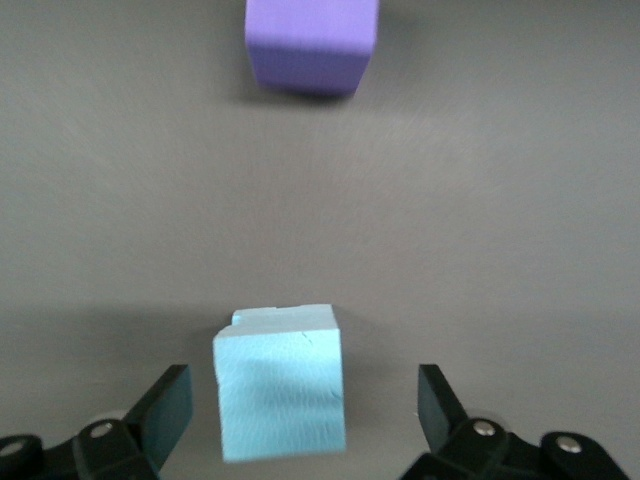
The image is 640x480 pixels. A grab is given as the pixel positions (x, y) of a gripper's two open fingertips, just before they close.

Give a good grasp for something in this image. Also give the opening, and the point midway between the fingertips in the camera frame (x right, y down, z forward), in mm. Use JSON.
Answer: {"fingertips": [[207, 378], [356, 364]], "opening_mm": 79, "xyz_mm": [-21, 70, 206]}

